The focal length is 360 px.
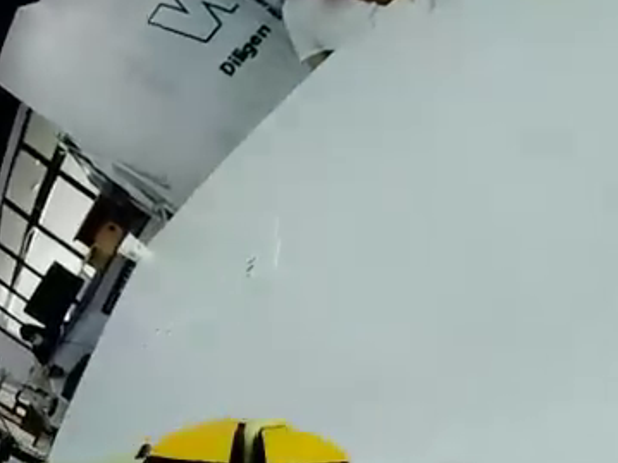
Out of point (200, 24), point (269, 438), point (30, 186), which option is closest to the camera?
point (269, 438)

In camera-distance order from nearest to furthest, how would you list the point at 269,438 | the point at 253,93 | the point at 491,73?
1. the point at 269,438
2. the point at 491,73
3. the point at 253,93

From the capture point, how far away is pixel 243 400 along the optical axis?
9.93 inches

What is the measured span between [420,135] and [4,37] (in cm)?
341.4

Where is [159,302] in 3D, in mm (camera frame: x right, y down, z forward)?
(-268, 128, 609)

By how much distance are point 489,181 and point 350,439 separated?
17.1 centimetres

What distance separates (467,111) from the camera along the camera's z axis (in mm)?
269

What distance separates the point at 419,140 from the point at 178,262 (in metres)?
0.531

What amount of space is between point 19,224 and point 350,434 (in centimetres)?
500.8

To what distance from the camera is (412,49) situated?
17.34 inches

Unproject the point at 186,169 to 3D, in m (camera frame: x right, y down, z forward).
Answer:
(-0.929, -0.489, 2.667)

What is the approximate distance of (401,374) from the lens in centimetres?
17.5

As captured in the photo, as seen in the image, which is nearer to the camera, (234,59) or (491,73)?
(491,73)

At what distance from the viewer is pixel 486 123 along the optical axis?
0.796 ft

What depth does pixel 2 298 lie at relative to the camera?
4.126m

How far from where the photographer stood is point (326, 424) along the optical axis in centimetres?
18.6

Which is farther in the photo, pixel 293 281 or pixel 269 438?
pixel 293 281

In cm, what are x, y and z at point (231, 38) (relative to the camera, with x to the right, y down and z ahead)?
(-48.3, -136.7, 226.3)

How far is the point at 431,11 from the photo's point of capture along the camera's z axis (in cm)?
47.1

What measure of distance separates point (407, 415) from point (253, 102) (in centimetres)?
262.5

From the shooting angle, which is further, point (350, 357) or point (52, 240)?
point (52, 240)

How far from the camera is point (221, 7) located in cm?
211.7

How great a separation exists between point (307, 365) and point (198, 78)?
2592 mm
